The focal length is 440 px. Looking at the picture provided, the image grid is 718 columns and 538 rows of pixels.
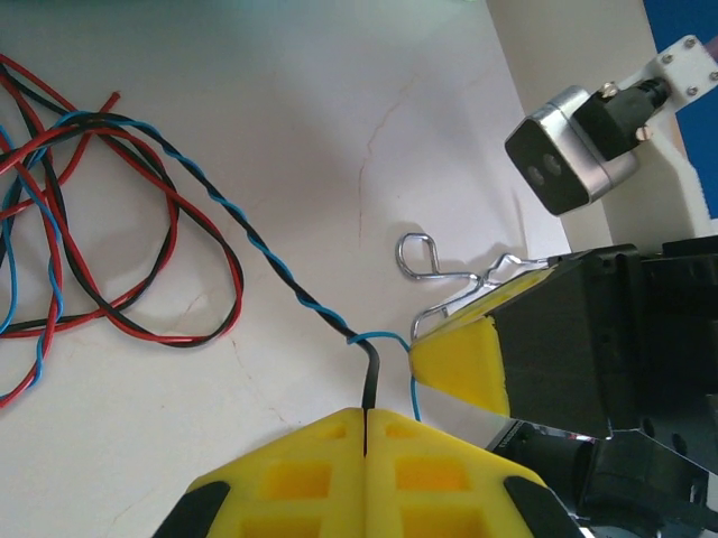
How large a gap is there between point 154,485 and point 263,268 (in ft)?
0.442

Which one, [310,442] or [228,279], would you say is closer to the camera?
[310,442]

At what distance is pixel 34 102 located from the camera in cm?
21.9

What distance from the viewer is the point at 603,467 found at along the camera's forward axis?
33.1cm

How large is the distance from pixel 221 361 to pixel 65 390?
7.8 centimetres

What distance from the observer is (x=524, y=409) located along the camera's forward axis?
0.485 feet

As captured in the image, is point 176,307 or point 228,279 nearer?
point 176,307

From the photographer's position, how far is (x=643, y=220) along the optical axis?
0.165m

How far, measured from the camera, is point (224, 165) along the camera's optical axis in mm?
279

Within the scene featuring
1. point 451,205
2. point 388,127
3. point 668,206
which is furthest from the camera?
point 451,205

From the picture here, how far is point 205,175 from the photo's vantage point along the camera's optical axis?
270 mm

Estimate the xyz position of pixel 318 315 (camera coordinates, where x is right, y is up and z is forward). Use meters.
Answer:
(-0.029, -0.033, 0.306)

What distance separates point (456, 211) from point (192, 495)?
1.267 feet

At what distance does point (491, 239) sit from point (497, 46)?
243mm

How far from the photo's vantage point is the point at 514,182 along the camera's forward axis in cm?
49.4

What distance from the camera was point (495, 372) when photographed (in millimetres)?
149

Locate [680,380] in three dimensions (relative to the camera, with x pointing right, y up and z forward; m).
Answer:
(0.098, -0.034, 0.134)
